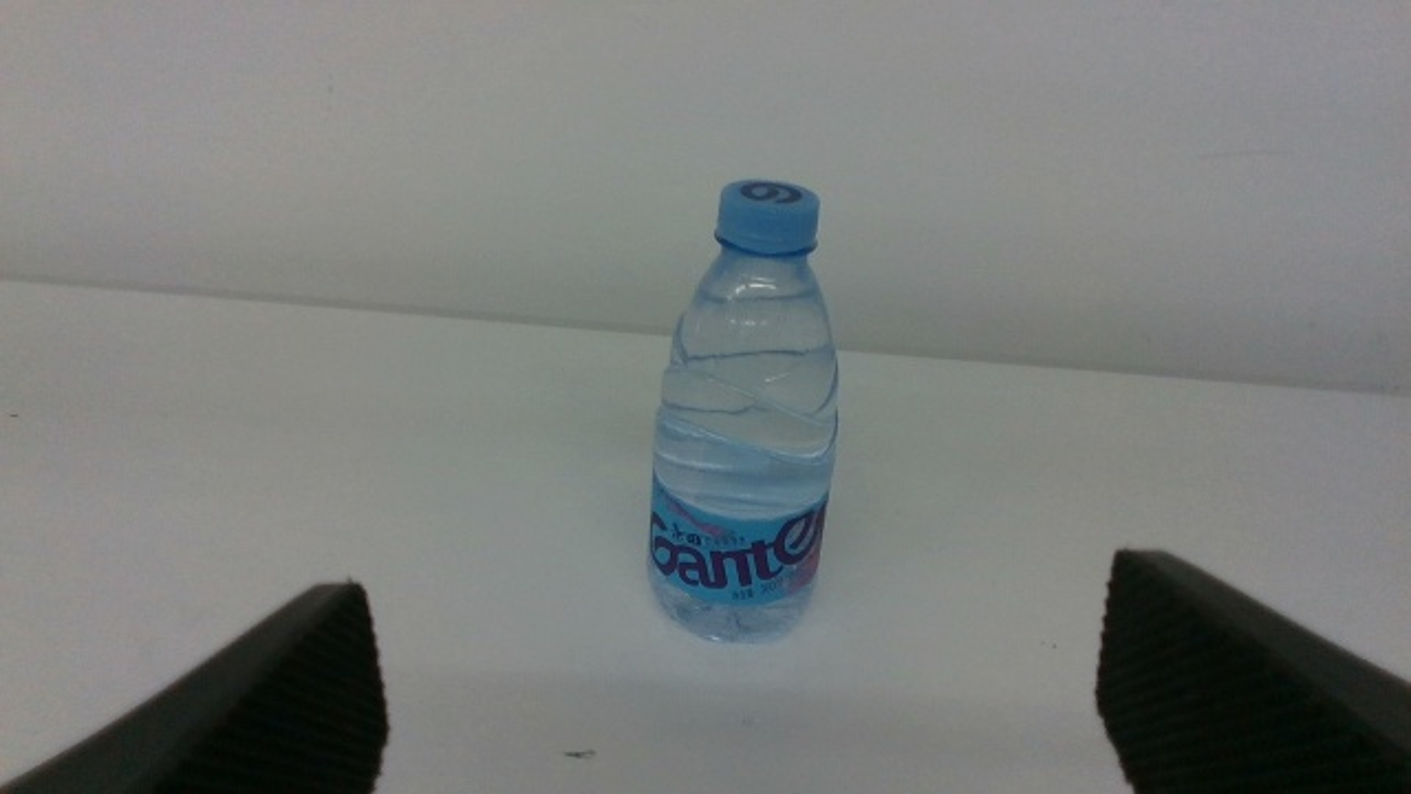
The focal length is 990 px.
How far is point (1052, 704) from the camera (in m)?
0.369
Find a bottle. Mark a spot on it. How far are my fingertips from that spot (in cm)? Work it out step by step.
Where the fingertips would meet: pixel (752, 671), depth ≈ 11.9 cm
Bottle: pixel (746, 415), depth ≈ 32.9 cm
Forward = object depth - fingertip depth = 32.9 - 11.9 = 21.0 cm
Right of the fingertips ≈ 1.1 cm
Down from the fingertips ≈ -2.8 cm
Distance = √(forward² + right² + down²) = √(21.0² + 1.1² + (-2.8)²) = 21.2 cm
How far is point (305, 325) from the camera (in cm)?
58.2
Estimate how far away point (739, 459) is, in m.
0.334
